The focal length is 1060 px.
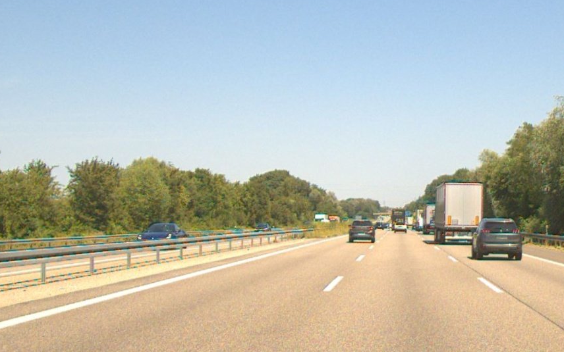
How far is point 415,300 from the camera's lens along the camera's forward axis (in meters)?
20.0

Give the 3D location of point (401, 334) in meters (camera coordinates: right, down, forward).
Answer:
(1.58, 2.01, 14.01)

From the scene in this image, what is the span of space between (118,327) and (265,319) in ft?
7.70

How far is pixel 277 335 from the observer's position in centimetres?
1407

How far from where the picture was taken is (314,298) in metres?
20.3

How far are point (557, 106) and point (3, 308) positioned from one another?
194ft

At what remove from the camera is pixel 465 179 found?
68296mm

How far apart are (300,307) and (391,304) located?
1895 mm

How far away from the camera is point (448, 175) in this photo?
6844 centimetres

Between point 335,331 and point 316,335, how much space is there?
1.80ft

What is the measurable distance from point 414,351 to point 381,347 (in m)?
0.59

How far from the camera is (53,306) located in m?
18.3

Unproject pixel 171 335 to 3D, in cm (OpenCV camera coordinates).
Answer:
(-142, 200, 1413)

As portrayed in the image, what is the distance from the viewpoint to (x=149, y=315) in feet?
55.0

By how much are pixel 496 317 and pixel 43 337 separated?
22.9ft

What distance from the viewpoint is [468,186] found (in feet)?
224

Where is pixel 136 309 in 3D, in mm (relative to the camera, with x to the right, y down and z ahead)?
(-2370, 2116, 17981)

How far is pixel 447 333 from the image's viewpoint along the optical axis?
1404 cm
